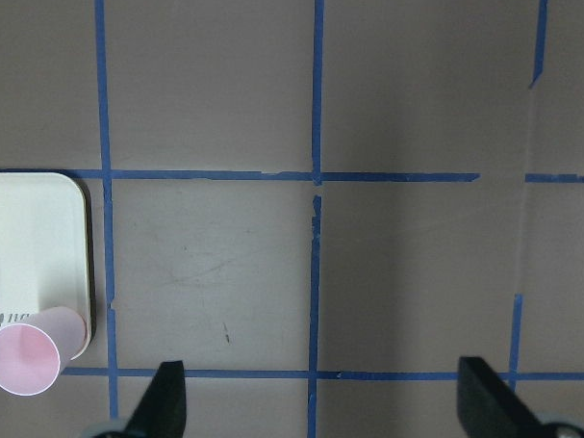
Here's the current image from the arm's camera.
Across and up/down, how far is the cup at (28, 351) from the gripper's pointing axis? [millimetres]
Move the gripper 291 mm to the left and 132 mm down.
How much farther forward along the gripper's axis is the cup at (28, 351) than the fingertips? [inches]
12.0 in forward.
